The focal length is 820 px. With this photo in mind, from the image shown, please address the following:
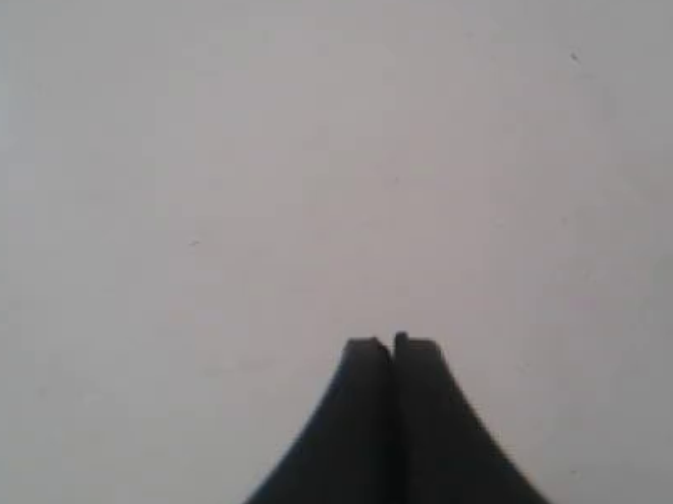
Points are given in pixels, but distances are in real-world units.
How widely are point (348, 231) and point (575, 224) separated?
0.289 feet

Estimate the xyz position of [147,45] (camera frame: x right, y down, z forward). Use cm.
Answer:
(-10.0, -11.0, 43.7)

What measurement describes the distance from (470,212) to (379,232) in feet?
0.122

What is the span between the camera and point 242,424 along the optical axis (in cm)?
26.6

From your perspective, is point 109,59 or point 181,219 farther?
point 109,59

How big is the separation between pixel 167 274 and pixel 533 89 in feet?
0.620

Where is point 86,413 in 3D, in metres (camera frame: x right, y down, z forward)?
(-0.080, 0.051, 0.276)

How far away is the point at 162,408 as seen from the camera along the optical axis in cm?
27.4

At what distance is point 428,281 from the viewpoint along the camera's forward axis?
30.1 cm

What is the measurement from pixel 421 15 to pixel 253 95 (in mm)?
108

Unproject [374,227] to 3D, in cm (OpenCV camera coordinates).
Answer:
(1.5, -1.0, 32.3)

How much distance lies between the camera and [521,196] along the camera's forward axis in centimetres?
32.8

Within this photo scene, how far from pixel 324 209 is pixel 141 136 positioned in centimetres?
10.4

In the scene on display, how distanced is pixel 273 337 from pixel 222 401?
0.028 meters

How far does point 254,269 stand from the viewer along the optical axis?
31.3 cm

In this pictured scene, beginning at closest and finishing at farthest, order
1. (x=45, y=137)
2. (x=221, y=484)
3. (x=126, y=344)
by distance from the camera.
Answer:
(x=221, y=484)
(x=126, y=344)
(x=45, y=137)

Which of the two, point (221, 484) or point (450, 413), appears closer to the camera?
point (450, 413)

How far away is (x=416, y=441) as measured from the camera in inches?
3.52

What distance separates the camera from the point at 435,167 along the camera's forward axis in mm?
345

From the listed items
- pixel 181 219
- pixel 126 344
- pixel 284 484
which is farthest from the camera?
pixel 181 219

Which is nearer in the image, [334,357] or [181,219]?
[334,357]

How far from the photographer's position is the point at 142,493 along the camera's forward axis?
0.832 feet

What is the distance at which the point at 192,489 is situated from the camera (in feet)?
0.828
